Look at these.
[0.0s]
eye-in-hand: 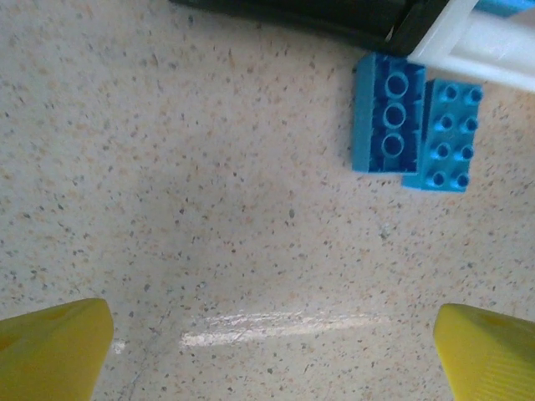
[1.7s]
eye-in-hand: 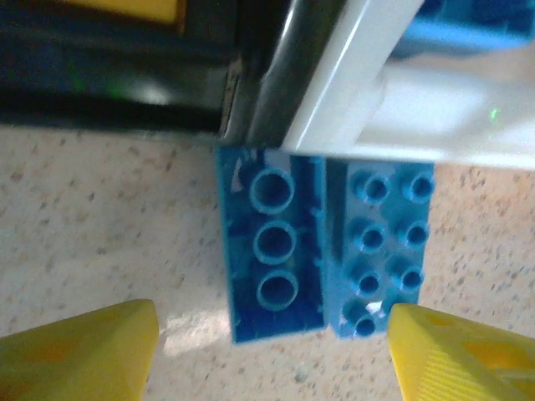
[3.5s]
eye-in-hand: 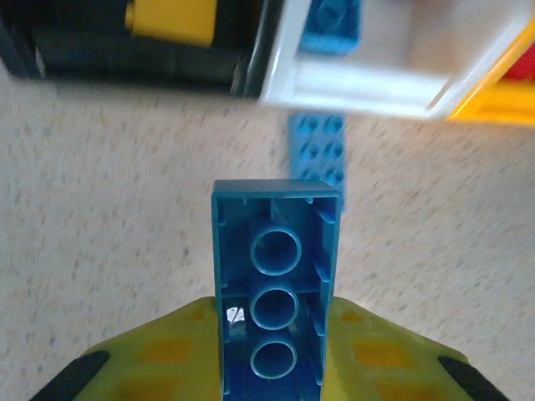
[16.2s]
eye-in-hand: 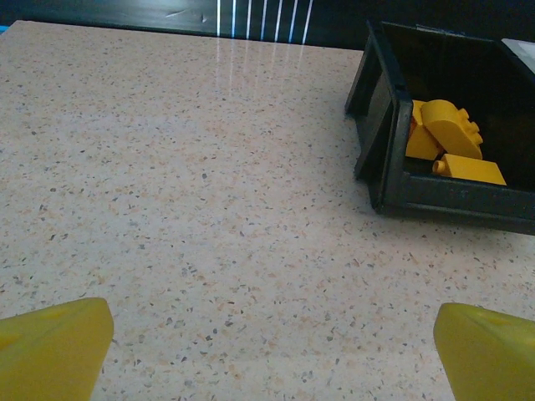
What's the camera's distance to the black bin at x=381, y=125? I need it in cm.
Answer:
21.1 cm
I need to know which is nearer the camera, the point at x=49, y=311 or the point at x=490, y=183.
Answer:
the point at x=49, y=311
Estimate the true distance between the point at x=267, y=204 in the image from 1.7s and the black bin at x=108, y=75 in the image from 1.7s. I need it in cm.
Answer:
5.2 cm
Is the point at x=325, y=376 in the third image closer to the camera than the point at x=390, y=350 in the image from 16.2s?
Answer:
yes
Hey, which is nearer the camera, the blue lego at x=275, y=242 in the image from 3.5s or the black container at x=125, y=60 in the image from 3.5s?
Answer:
the blue lego
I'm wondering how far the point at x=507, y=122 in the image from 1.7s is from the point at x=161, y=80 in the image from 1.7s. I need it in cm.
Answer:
8.6 cm
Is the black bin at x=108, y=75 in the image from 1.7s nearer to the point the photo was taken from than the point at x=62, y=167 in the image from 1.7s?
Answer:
yes
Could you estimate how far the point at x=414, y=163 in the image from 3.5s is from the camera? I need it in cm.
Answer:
23.9 cm
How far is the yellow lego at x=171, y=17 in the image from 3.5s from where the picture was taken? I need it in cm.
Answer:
15.9 cm
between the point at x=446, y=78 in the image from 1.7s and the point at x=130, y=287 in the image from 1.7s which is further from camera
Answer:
the point at x=130, y=287 in the image from 1.7s
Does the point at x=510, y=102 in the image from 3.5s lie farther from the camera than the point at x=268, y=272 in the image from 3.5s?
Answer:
yes
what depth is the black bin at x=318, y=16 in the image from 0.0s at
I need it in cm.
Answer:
14.8 cm
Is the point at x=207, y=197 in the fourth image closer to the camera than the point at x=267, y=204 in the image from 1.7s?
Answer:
no
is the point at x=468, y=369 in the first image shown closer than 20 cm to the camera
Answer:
yes
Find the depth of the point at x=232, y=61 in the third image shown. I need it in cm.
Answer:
16.0 cm
